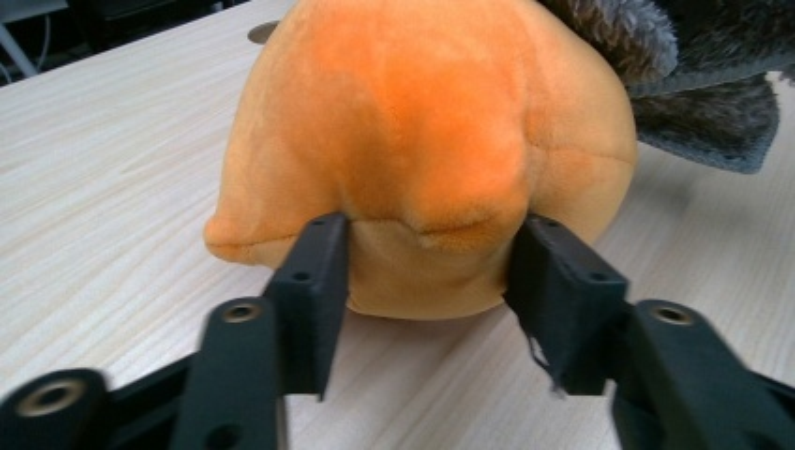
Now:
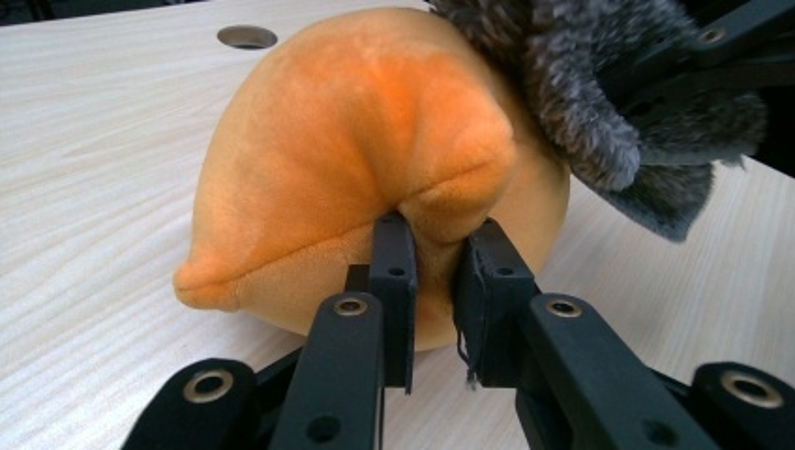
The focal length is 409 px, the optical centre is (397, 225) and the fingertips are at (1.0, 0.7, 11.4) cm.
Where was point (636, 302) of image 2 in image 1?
[741, 241]
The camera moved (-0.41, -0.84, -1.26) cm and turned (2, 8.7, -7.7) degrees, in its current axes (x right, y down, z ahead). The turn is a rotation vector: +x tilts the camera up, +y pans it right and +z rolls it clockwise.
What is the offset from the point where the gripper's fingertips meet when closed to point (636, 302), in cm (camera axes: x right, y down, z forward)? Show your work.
Same point in image 1: (741, 241)
Lens distortion: small
With the camera's turn undone = (741, 241) rotated by (-2, -8.7, 7.7) degrees = (642, 290)
Parallax in y = 290 − 302 = -12 px
Pixels from centre = 290 − 225 = 65 px
Depth = (focal length × move down − pixels from centre × move ahead) / parallax = (409 × (-0.84) − 65 × (-1.26)) / (-12) = (-343.56 − (-81.9)) / (-12) = -261.66 / (-12) = 21.8 cm
Right of the camera ≈ 12.9 cm
Down from the camera ≈ 4.2 cm
Offset = (right, down, depth) − fingertips = (12.9, 4.2, 21.8) − (1.0, 0.7, 11.4) = (11.9, 3.5, 10.4) cm
If I closed now, would that point be between the fingertips? no
